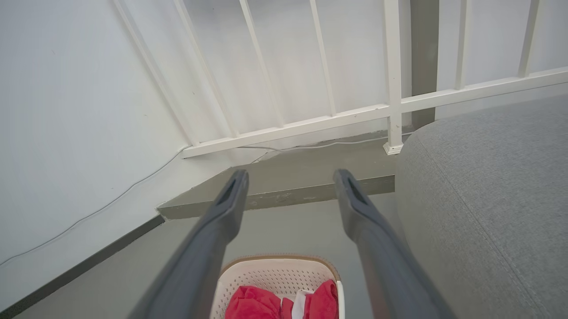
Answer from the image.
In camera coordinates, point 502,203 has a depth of 239 mm.
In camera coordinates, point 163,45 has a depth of 815 mm.
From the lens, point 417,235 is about 379 mm away.
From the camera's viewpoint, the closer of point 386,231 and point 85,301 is point 386,231.
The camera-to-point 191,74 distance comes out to 901 mm.
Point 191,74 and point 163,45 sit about 140 mm from each other.
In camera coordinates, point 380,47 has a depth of 864 mm.
